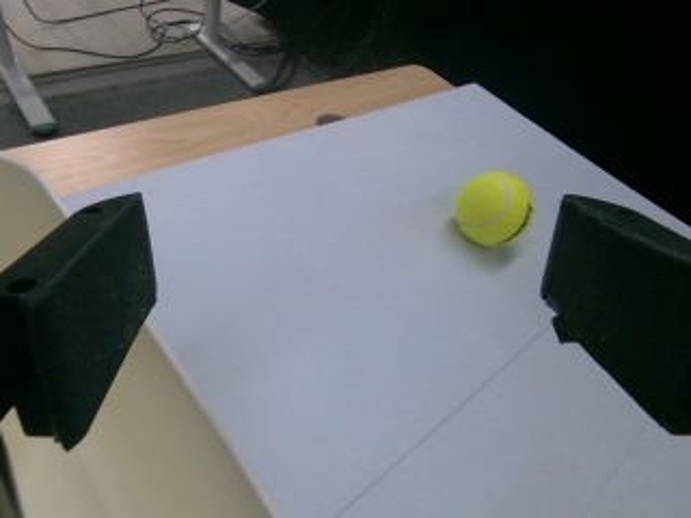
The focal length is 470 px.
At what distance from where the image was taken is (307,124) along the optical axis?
0.548 meters

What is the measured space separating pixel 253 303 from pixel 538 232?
30.6 centimetres

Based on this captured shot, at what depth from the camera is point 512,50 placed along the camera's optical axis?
4.429 ft

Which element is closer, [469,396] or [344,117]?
[469,396]

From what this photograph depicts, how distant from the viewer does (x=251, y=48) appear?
2.084m

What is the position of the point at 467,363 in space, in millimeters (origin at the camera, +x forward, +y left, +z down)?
(343, -87, 76)

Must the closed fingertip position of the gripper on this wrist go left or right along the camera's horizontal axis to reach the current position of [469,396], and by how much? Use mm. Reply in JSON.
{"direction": "right", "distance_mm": 86}

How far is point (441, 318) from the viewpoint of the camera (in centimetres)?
36.7

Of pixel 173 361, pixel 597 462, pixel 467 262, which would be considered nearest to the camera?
pixel 173 361

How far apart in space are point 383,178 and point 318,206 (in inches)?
3.53

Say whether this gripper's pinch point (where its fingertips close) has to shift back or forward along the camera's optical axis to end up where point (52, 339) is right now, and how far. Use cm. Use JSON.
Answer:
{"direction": "back", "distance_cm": 4.5}

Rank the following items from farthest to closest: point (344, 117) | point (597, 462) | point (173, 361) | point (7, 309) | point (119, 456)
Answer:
point (344, 117) > point (597, 462) > point (119, 456) > point (173, 361) > point (7, 309)

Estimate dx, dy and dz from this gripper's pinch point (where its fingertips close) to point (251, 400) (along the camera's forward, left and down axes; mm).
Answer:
(169, 55, 89)

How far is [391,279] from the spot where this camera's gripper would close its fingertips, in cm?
27.6

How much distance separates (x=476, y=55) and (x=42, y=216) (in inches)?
59.75

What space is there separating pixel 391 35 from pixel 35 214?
1.664m

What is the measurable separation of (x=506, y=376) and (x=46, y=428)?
32.6 centimetres

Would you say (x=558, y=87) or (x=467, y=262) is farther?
(x=558, y=87)

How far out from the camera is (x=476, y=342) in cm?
35.9

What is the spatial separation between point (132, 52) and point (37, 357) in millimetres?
2138

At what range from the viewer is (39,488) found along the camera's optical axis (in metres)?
0.217

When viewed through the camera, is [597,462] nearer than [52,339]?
No

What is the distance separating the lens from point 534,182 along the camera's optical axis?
0.547 meters

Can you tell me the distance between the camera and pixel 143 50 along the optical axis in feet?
6.153

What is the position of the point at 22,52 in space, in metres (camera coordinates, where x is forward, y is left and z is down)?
(1.643, 1.186, -0.758)

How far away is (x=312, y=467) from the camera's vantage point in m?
0.261

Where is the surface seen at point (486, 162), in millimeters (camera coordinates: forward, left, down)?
(547, -161, -110)
